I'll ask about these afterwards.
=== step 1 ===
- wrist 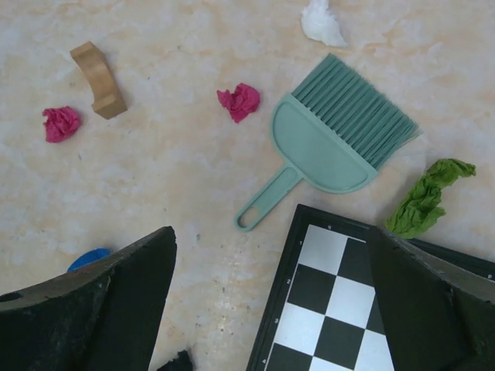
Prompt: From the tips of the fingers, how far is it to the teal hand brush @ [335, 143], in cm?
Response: About 19.7 centimetres

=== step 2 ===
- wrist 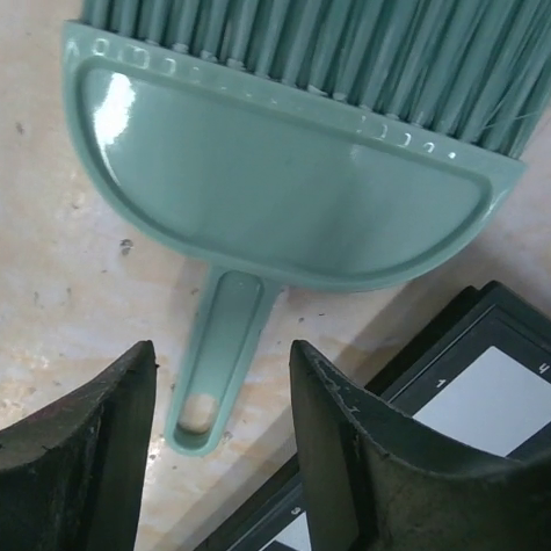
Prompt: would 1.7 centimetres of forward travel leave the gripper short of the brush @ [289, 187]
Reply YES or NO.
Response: YES

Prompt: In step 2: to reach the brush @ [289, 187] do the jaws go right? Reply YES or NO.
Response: YES

